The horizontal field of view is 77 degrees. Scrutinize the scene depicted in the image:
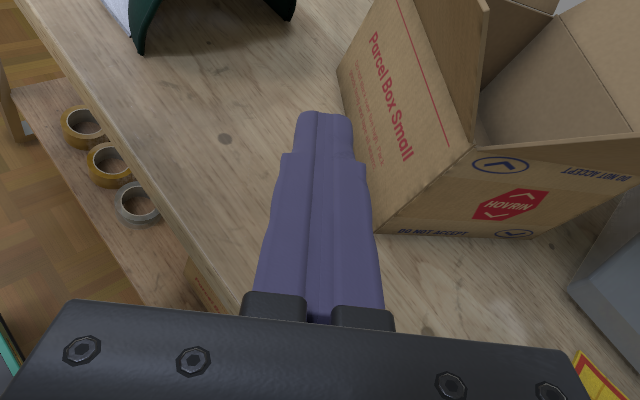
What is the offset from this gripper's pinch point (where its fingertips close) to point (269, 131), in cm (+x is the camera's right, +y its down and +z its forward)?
(-4.9, -3.6, 21.1)

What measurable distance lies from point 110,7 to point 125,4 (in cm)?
1.4

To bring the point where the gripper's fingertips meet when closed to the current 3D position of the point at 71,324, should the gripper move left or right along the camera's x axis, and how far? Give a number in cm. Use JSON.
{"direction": "left", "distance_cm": 3.7}

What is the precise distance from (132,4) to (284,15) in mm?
174

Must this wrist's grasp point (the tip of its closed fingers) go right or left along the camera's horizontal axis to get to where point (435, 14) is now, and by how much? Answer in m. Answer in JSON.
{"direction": "right", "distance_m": 0.073}

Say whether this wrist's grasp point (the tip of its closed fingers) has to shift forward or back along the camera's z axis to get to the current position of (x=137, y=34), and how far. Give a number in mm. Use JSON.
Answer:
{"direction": "forward", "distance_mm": 186}

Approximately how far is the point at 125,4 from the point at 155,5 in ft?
0.237

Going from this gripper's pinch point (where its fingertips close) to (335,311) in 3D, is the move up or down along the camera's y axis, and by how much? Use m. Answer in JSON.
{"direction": "down", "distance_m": 0.050}

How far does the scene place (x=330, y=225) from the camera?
0.335 feet

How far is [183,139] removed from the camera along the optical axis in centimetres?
33.7

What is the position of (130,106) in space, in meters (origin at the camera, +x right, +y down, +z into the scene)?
(-0.157, -0.077, 0.333)

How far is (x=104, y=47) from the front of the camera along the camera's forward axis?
35.2 cm

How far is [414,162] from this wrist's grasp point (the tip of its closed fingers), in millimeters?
162

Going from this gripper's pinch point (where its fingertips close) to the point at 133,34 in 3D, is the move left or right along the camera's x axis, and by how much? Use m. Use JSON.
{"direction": "left", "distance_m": 0.168}

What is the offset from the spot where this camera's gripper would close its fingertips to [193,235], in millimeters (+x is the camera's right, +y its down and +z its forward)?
(-95, 55, 133)

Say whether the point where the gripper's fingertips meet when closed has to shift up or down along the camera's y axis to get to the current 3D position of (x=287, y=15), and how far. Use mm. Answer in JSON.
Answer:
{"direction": "up", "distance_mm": 184}

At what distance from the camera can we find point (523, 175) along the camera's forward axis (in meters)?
0.304

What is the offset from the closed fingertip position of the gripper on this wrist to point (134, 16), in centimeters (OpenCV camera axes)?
(-16.2, -13.0, 18.2)

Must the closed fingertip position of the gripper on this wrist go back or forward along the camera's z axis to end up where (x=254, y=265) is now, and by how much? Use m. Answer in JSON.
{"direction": "forward", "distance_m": 0.140}

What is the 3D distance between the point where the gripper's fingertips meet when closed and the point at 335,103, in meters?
0.278
